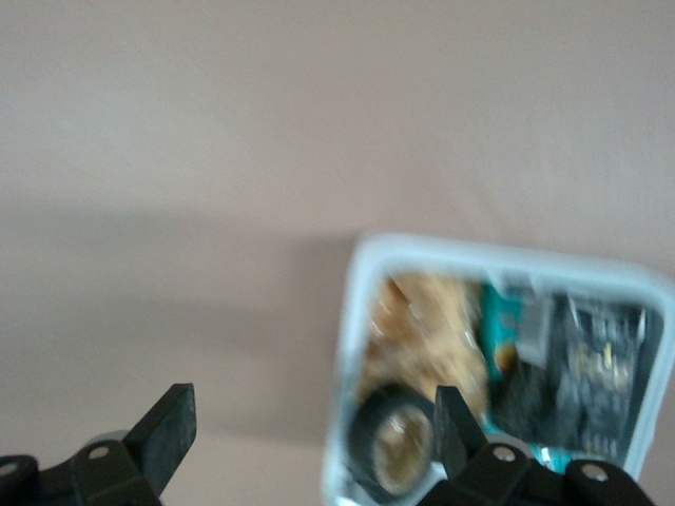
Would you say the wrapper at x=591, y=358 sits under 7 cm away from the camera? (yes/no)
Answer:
no
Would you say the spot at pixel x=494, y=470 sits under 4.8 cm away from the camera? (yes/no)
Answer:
no
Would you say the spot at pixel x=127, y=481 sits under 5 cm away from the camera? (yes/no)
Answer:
no
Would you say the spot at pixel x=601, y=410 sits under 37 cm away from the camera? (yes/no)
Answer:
yes
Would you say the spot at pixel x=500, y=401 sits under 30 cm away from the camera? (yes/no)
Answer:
yes
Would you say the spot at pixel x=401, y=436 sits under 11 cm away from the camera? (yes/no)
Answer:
no
